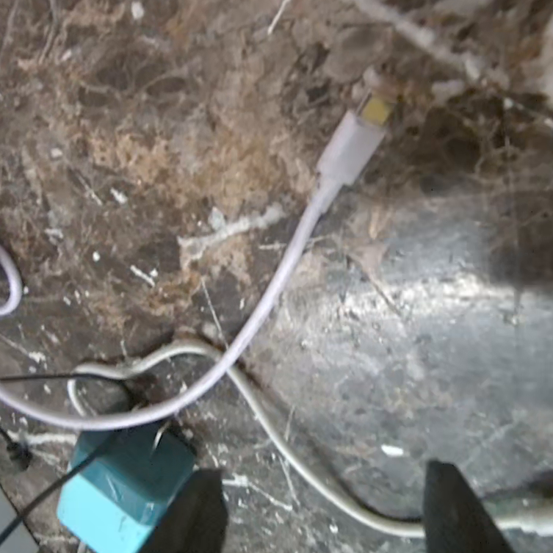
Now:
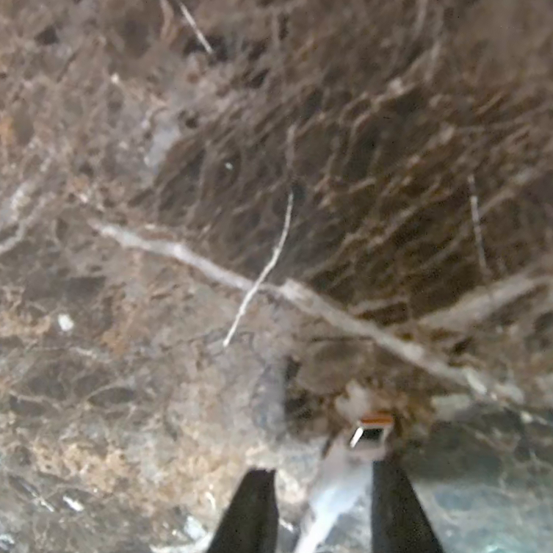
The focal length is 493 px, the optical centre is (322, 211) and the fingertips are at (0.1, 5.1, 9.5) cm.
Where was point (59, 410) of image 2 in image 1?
[120, 101]
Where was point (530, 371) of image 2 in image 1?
[518, 57]
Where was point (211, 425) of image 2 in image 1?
[245, 114]
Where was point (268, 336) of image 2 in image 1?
[306, 23]
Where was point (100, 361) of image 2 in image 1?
[161, 50]
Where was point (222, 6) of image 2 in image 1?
out of view
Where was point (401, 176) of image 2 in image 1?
out of view
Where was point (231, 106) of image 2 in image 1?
out of view
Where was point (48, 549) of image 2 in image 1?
[90, 243]
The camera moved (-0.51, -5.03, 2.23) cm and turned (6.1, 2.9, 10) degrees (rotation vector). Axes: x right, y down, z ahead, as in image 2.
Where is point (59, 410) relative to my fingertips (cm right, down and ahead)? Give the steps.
Match in image 1: (120, 101)
Lens distortion: small, but non-square pixels can throw off triangulation
Estimated depth ≈ 12.5 cm
Right of the camera ≈ -6.7 cm
Down from the camera ≈ 4.7 cm
From the fingertips = (right, down, depth) − fingertips = (-6.7, 4.7, 12.5) − (0.1, 5.1, 9.5) = (-6.8, -0.4, 3.0) cm
Between the fingers? no
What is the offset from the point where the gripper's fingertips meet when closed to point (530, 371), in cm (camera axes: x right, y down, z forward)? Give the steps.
Match in image 1: (518, 57)
Lens distortion: small, but non-square pixels can throw off triangulation
Estimated depth ≈ 8.4 cm
Right of the camera = (x − centre x) × depth / focal length = (530 − 322) × 8.4 / 493 = 3.5 cm
Down from the camera = (y − centre y) × depth / focal length = (371 − 211) × 8.4 / 493 = 2.7 cm
From the fingertips = (right, down, depth) − fingertips = (3.5, 2.7, 8.4) − (0.1, 5.1, 9.5) = (3.4, -2.4, -1.1) cm
Between the fingers? no
